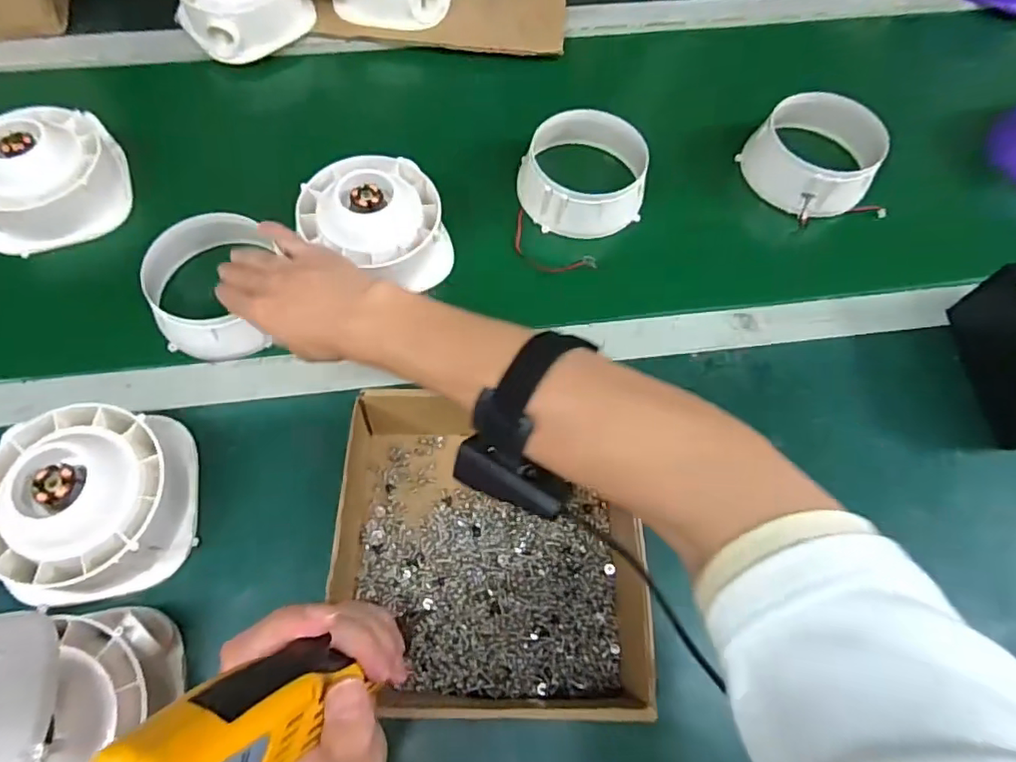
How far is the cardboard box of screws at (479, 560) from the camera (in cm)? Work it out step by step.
Edge pixels: (417, 388), (417, 719)
Real size ≈ 23.1 cm
Apparent size = 719 - 388 = 331 px
Focal length ≈ 580 px
Depth = focal length × real size / apparent size = 580 × 23.1 / 331 = 40.5 cm
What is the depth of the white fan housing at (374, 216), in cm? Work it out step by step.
Edge pixels: (294, 226), (445, 226)
Real size ≈ 13.9 cm
Apparent size = 445 - 294 = 151 px
Depth = focal length × real size / apparent size = 580 × 13.9 / 151 = 53.4 cm
